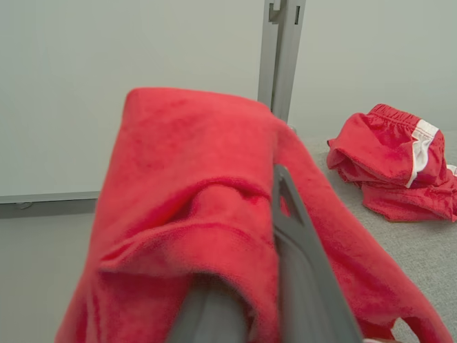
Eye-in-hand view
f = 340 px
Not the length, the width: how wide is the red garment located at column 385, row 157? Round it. 14cm.
